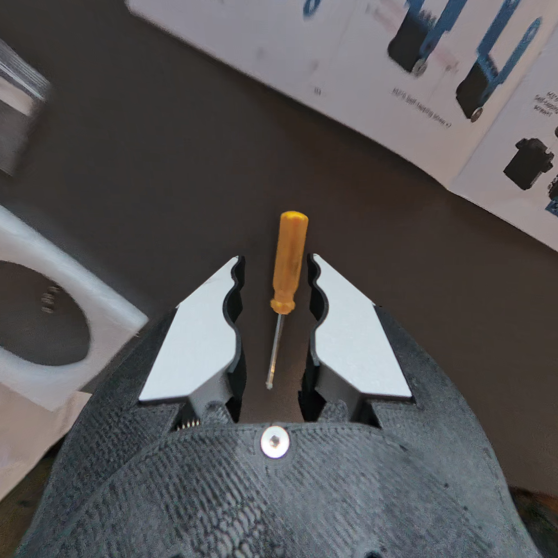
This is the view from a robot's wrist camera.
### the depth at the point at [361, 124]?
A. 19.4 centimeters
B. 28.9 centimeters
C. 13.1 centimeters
C

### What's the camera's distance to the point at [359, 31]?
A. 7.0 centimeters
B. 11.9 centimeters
B

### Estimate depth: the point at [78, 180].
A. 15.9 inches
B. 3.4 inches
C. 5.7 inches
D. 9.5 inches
C

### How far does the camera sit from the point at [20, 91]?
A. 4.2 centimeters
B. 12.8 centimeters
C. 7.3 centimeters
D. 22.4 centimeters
B

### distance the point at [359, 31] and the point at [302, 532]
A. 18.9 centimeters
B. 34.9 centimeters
A

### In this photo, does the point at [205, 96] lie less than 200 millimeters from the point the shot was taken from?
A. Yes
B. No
A

